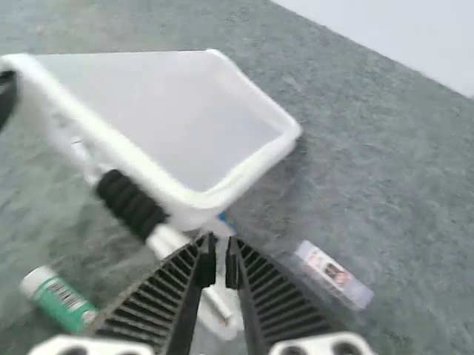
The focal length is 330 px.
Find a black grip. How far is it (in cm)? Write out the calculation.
Pixel: (133, 206)
Opposite edges: (103, 176), (155, 228)
Size in pixels = √((155 − 103)² + (228 − 176)²) = 74 px
Physical size ≈ 4.1 cm
Depth = focal length × physical size / size in pixels = 330 × 4.1 / 74 = 18.3 cm
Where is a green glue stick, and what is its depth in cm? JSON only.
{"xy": [56, 299], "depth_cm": 21.9}
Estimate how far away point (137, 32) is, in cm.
45.3
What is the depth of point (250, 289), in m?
0.099
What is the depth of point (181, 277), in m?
0.106
